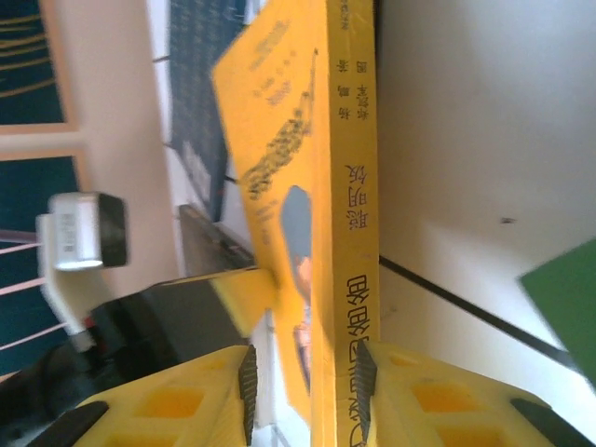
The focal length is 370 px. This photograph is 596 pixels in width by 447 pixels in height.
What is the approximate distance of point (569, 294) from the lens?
7.6cm

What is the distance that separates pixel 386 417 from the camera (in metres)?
0.065

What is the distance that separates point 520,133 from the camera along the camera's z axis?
9.4cm

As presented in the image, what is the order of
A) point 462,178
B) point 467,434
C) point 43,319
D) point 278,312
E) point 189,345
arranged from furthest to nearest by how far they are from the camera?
point 43,319 > point 278,312 > point 189,345 > point 462,178 > point 467,434

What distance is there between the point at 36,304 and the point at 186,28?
0.448 m

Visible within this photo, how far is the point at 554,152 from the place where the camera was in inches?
3.44

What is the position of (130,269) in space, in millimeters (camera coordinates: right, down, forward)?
(-251, 63, 550)

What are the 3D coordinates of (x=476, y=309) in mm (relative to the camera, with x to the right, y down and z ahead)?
(56, 26, 115)

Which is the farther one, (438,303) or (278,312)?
(278,312)

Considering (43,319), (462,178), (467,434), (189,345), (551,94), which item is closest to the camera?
(467,434)

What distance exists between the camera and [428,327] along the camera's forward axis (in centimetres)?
13.4

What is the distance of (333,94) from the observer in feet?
0.313

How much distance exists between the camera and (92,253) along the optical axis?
191mm

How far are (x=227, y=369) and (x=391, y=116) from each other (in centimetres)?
10.0

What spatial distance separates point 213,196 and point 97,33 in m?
0.306

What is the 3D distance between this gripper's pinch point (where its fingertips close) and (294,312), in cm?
10.2

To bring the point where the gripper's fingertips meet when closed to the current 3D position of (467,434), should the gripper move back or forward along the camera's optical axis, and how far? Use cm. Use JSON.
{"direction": "back", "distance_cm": 3.6}

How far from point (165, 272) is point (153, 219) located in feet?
0.290

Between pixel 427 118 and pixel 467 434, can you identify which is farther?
pixel 427 118

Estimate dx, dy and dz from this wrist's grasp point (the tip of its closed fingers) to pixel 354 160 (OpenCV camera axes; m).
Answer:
(0.013, -0.052, 0.006)

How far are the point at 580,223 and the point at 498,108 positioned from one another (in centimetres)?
3.5

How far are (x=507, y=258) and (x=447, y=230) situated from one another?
0.021 meters

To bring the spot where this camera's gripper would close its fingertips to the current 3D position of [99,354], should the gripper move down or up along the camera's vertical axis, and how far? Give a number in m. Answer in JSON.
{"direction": "down", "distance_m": 0.027}

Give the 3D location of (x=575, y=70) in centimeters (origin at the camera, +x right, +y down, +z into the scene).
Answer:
(6.2, -3.5, 8.1)

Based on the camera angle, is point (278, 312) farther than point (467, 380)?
Yes

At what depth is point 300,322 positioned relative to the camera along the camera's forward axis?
190 millimetres

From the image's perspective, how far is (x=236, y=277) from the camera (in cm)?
19.3
